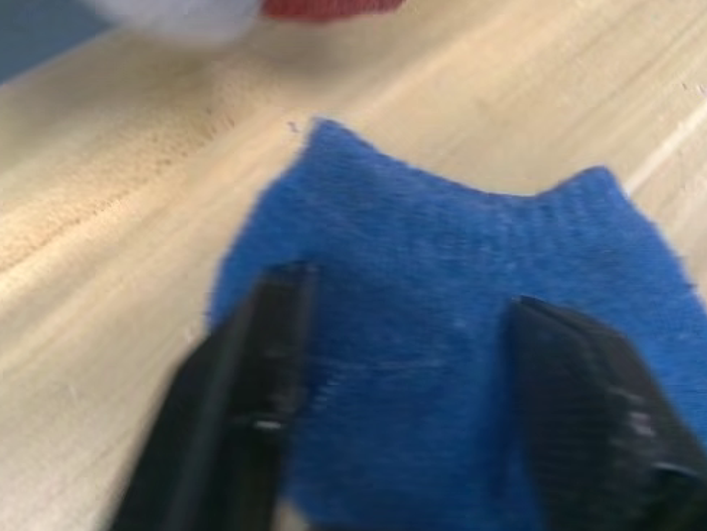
Please report the distance between the lens and the surface at 440,193. A rough figure will do. Tell me briefly. Answer: Roughly 119 millimeters.
Checking: how far is the sock at 459,358 from my camera right now? A rough figure will do. Tell me briefly. Answer: 101 millimeters or so.
From where this photo was taken, how far away is the surface at 592,104? A rough figure will do. Answer in a sentence. Answer: It's about 170 millimeters away.
The surface at 693,52 vs the surface at 285,355: is the first one nearer the camera? Answer yes or no. Answer: no
What's the z-distance of the surface at 537,151 from the camera? A rough figure will do. Answer in a sentence. Answer: I'd estimate 160 millimeters.
Estimate the distance between the camera and the surface at 315,87. A rough figure will do. Tell me briefly. Answer: About 157 millimeters from the camera.
